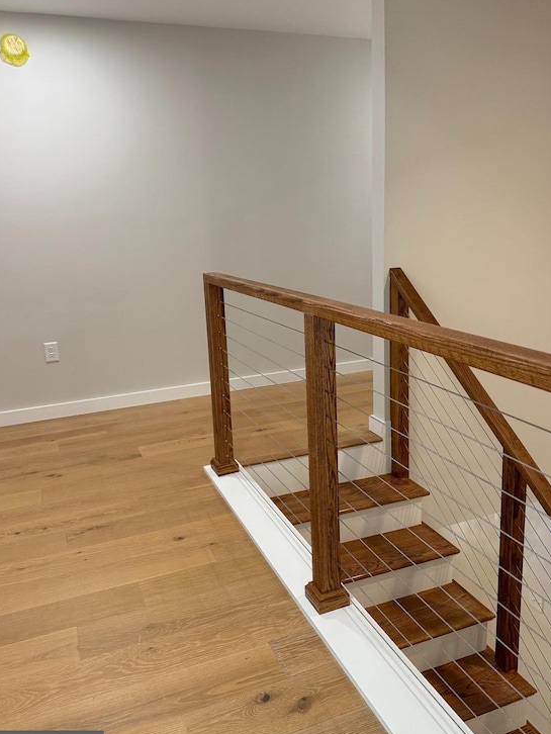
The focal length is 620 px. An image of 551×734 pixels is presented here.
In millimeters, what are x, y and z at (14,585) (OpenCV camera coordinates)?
(-860, 721, 2079)

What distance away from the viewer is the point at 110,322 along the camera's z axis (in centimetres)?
374

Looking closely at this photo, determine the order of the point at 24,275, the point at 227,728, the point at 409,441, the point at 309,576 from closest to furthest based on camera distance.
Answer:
the point at 227,728 < the point at 309,576 < the point at 409,441 < the point at 24,275

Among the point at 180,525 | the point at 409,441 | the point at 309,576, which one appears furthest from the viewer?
the point at 409,441

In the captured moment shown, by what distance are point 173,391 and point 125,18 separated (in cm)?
218

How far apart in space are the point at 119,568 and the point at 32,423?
5.99 ft

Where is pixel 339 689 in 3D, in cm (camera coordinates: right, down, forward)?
(16, 80, 156)

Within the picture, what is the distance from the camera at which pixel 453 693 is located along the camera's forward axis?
85.8 inches

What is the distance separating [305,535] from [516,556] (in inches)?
36.2

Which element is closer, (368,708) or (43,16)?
(368,708)

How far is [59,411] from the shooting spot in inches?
147

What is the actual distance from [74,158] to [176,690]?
9.47 ft

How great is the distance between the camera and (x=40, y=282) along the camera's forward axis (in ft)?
11.7

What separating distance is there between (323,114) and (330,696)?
342 cm

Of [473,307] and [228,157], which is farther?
[228,157]

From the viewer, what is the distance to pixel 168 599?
6.42 feet

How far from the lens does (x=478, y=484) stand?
312cm

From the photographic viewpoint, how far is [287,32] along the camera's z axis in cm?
372

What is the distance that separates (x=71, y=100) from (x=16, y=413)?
181 centimetres

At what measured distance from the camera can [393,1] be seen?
2.59m

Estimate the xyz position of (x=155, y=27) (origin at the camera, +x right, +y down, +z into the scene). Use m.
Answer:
(-0.68, -1.93, 3.46)

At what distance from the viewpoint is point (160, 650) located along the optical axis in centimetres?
173

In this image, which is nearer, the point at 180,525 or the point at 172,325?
the point at 180,525
